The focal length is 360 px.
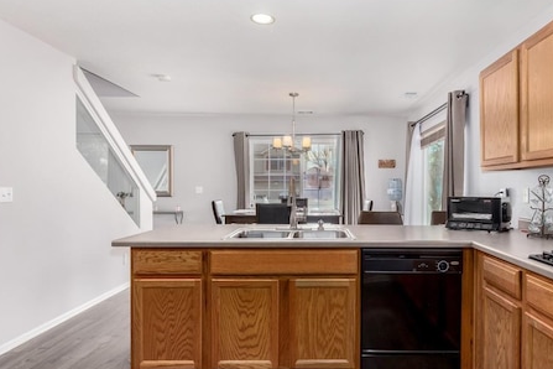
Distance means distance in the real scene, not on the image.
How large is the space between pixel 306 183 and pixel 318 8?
169 inches

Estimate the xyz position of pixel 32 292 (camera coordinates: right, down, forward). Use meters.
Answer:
(-1.95, 0.88, 3.19)

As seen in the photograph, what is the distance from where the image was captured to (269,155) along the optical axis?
6.62 meters

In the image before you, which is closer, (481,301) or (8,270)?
(481,301)

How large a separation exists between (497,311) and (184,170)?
575cm

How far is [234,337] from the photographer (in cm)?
215

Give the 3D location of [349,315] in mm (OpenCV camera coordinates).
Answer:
(437, 769, 2090)

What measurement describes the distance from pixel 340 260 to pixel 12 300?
101 inches

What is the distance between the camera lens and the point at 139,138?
6728mm

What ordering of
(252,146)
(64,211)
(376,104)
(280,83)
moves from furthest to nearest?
1. (252,146)
2. (376,104)
3. (280,83)
4. (64,211)

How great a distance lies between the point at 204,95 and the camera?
517 centimetres

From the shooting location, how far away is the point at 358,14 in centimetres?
252

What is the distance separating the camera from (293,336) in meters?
2.12

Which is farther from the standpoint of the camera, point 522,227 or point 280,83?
point 280,83

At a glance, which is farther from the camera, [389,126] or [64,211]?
[389,126]

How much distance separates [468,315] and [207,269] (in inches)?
61.6

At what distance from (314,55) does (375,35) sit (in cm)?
68

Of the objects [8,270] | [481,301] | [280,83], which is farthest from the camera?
[280,83]

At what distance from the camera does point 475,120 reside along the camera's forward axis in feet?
11.3

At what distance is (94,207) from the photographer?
3940mm

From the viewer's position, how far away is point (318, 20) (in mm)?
2660

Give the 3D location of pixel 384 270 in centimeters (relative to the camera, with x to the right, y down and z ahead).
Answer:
(64, 51, 207)

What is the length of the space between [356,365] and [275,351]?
0.50m
